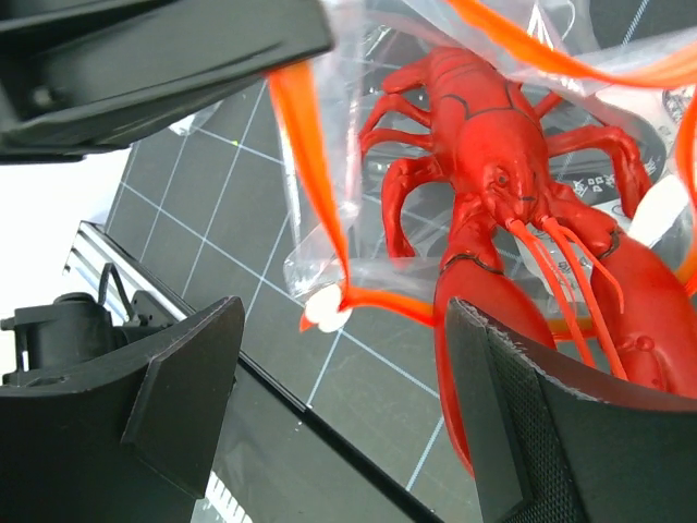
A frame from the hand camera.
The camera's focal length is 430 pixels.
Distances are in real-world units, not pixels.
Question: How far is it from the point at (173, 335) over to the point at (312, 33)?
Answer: 8.4 cm

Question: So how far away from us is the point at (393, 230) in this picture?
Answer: 20.7 cm

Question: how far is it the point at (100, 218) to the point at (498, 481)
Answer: 65.7 cm

